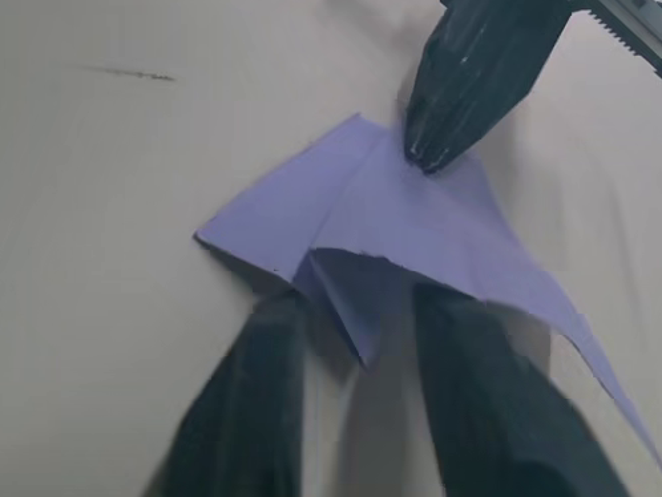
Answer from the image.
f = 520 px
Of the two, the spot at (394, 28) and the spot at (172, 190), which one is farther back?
spot at (394, 28)

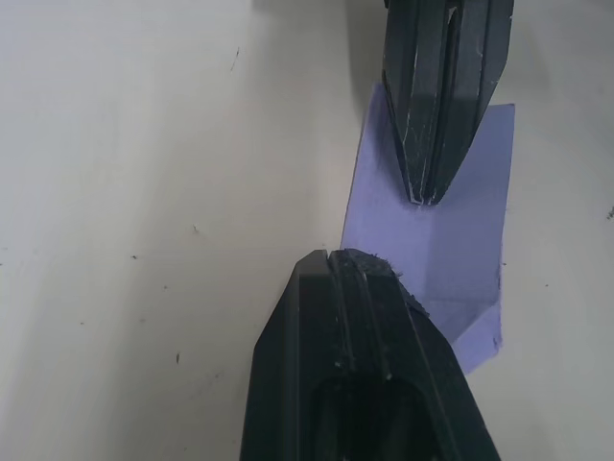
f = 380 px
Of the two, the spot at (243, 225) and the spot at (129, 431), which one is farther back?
spot at (243, 225)

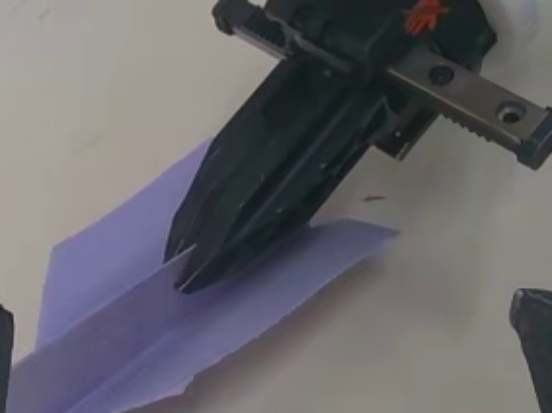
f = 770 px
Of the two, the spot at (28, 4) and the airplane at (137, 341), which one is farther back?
spot at (28, 4)

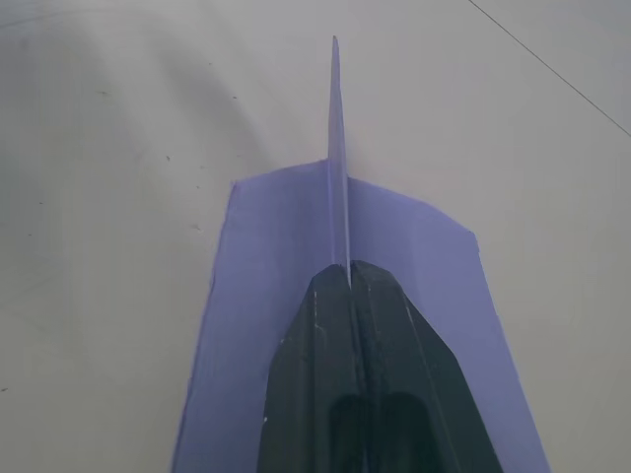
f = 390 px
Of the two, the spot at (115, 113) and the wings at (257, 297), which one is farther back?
spot at (115, 113)

